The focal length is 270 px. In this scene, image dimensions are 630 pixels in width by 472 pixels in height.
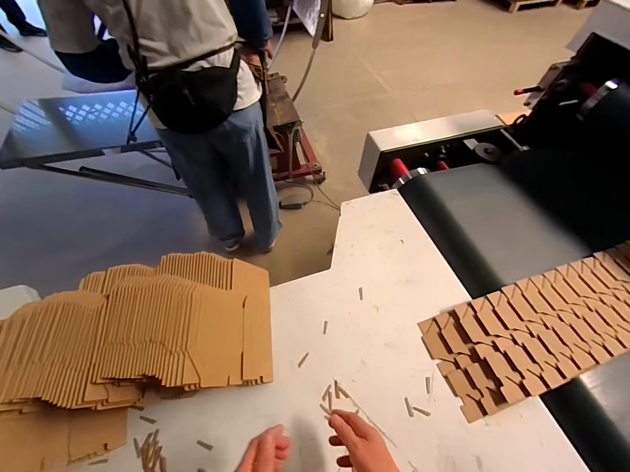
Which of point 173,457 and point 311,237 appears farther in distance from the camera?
point 311,237

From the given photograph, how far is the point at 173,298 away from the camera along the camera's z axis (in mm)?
475

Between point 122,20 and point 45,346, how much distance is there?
30.31 inches

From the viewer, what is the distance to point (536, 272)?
2.453 feet

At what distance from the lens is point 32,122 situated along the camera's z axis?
1527mm

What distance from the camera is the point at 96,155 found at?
1680mm

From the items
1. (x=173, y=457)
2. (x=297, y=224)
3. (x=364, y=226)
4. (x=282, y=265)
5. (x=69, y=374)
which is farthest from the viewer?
(x=297, y=224)

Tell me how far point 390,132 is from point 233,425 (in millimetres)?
1000

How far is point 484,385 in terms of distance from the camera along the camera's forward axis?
0.559 metres

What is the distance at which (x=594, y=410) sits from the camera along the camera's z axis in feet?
1.831

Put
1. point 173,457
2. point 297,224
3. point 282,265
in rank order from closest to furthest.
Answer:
point 173,457 → point 282,265 → point 297,224

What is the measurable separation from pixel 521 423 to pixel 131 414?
759 millimetres

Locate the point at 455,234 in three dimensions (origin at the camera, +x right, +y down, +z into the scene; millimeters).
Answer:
(408, -6, 790)

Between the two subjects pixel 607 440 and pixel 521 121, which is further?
pixel 521 121

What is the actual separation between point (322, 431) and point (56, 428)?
0.443 meters

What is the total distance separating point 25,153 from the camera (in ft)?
4.845

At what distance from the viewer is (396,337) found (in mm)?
619

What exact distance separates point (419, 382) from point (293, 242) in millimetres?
1183

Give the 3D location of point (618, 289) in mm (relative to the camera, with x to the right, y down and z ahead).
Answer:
(746, 132, 668)

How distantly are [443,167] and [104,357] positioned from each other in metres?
1.137

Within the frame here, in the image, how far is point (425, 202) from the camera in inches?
33.27

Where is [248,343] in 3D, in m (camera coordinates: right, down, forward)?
(-0.130, 0.210, 0.530)
